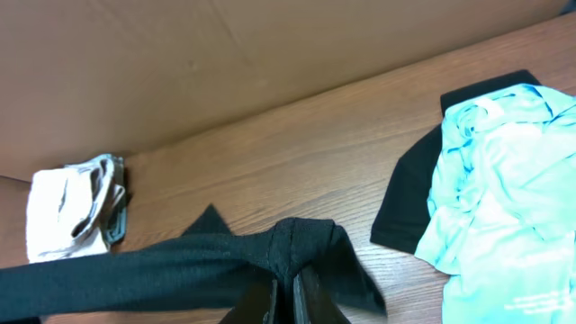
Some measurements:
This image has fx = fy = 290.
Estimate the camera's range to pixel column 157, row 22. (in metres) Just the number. 0.473
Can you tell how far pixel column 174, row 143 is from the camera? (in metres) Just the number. 0.816
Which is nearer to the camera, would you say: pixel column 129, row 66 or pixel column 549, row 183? pixel column 549, row 183
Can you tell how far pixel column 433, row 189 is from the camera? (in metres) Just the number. 0.517
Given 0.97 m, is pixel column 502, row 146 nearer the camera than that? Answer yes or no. yes
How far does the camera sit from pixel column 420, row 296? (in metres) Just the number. 0.475
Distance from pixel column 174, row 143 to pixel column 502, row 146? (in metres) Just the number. 0.757
